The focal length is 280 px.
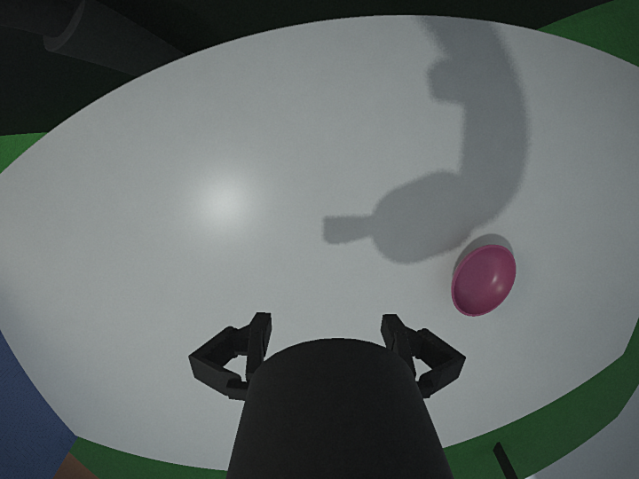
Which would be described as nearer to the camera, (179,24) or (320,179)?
(320,179)

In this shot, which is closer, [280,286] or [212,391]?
[280,286]

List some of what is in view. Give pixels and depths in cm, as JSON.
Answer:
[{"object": "bowl", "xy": [483, 279], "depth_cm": 29.7}]

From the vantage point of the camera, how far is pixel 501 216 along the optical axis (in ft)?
0.909

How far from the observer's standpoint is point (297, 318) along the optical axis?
12.31 inches

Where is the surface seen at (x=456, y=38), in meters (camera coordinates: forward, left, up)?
(0.216, -0.145, 0.212)

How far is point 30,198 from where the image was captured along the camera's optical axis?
258 millimetres

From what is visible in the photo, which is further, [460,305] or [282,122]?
[460,305]

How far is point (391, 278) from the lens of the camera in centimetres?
29.8

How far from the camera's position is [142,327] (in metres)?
0.321

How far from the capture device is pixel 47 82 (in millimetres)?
344

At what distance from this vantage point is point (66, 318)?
323mm

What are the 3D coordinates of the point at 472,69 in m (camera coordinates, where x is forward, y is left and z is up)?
(0.227, -0.162, 0.180)

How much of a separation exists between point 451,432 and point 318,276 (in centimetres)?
43.6

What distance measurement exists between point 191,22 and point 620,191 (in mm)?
871

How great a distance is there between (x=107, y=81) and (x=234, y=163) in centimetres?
65.5

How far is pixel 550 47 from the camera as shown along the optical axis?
0.678 ft

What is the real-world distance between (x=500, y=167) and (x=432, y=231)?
0.112 meters
